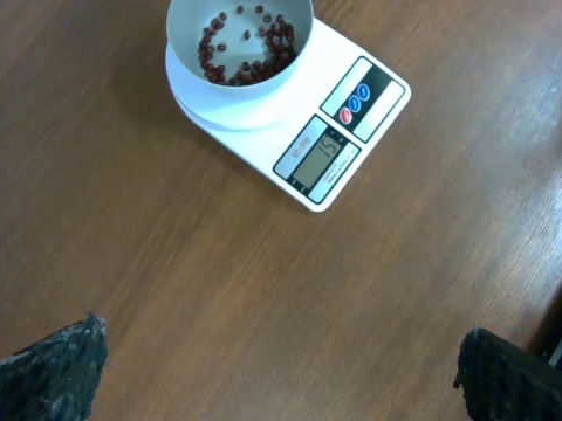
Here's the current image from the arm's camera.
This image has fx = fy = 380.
**Question:** How far left/right must the TCP travel to sit in line with the bowl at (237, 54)? Report lengths in inches. A rough figure will do. Number only. Count right as positive.
**Answer:** -2

**Question:** To center the gripper on the scale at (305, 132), go left or right?
**Answer:** right

**Question:** How big a vertical shift, in the end effector's frame, aims the gripper at the bowl? Report lengths in inches. A rough figure will do. Number only. Positive means down.
**Answer:** -2

**Question:** How far ahead of the fingertips is the bowl, measured along the gripper's pointing direction? Report lengths in inches. A rough figure will do. Number only.
**Answer:** 12

**Question:** Determine if the end effector, advanced 20 inches along its pointing direction, would still be short of the scale.
**Answer:** nope

